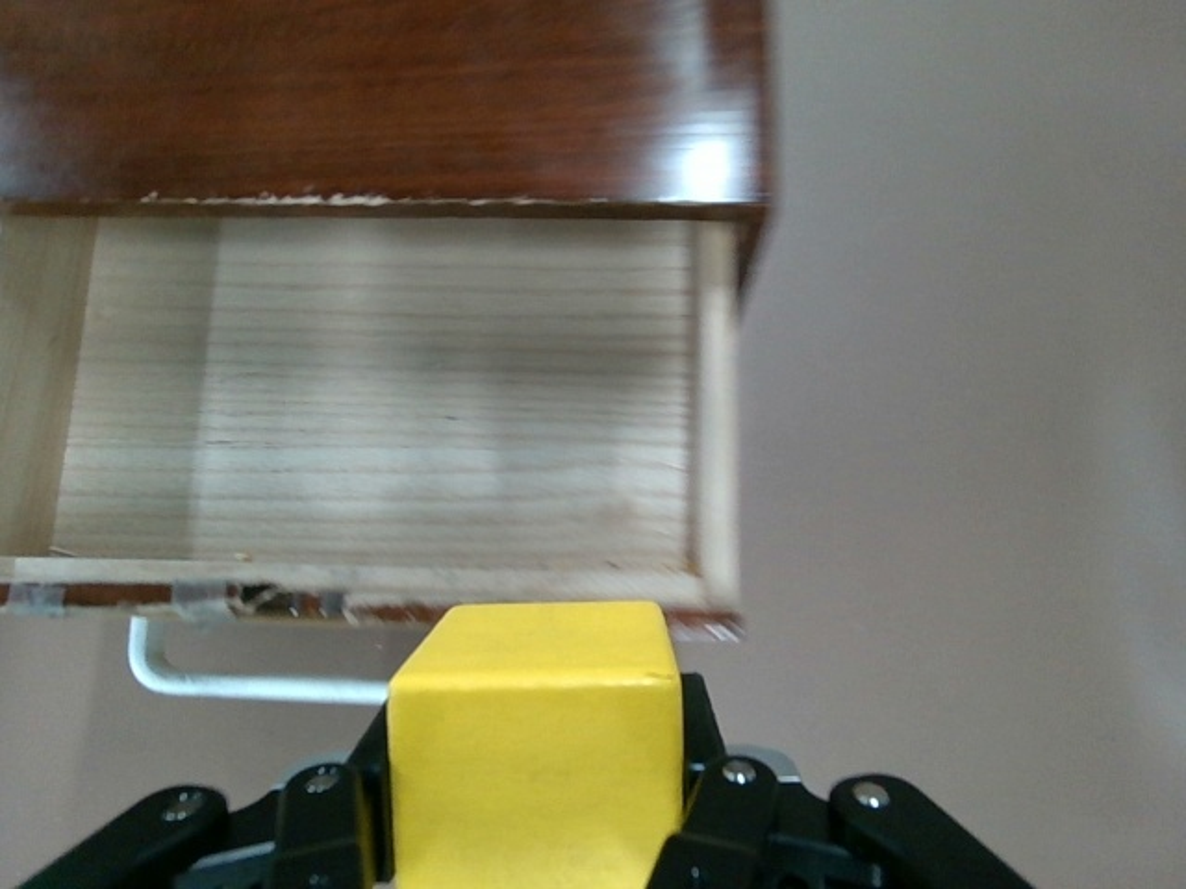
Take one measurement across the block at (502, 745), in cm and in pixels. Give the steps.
True span ≈ 4.9 cm
Opposite edges: (390, 745), (681, 745)
Span in the image = 681 - 390 = 291 px
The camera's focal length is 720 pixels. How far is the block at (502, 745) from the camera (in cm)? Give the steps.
Depth = focal length * true span / span in the image = 720 * 4.9 / 291 = 12.1 cm
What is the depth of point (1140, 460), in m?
0.425
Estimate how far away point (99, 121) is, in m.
0.266
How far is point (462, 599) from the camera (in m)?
0.255
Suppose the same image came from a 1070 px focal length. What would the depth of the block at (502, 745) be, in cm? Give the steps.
Depth = focal length * true span / span in the image = 1070 * 4.9 / 291 = 18.0 cm
